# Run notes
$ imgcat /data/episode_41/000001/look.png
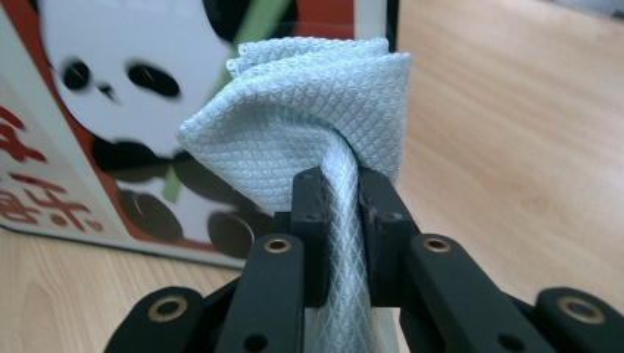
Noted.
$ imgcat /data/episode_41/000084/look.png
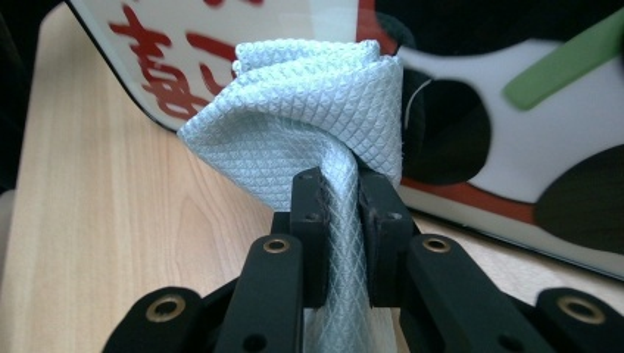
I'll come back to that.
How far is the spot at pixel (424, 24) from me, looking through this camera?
The camera is separated from the spot at pixel (424, 24) by 0.073 m.
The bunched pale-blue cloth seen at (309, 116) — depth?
The bunched pale-blue cloth seen at (309, 116) is at a depth of 0.087 m.
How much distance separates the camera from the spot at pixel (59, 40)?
From the viewpoint of this photo, the spot at pixel (59, 40) is 0.308 m away.
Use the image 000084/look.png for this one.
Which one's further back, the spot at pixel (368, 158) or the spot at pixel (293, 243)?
Measured from the camera, the farther of the spot at pixel (368, 158) and the spot at pixel (293, 243) is the spot at pixel (368, 158).
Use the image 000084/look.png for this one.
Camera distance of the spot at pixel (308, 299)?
Relative to the camera, the spot at pixel (308, 299) sits at a depth of 0.077 m.
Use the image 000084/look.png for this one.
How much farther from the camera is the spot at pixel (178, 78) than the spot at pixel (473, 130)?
The difference in camera distance, the spot at pixel (178, 78) minus the spot at pixel (473, 130), is 0.058 m.
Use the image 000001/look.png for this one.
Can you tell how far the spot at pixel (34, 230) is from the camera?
The spot at pixel (34, 230) lies at roughly 0.234 m from the camera.
